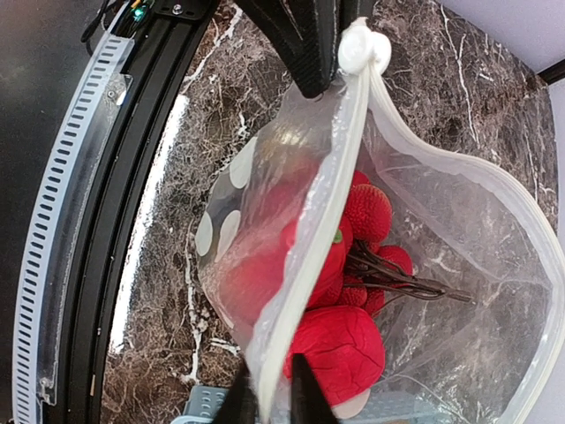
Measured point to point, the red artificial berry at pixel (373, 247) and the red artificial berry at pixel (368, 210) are 0.03m apart.
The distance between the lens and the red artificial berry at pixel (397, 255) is 0.21m.
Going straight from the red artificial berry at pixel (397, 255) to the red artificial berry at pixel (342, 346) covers 0.10m.
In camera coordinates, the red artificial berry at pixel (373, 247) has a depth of 0.20m.
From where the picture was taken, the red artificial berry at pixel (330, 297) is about 0.18m away.
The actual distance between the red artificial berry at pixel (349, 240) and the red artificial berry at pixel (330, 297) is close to 0.04m.
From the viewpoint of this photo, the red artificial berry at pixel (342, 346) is 0.15m away.
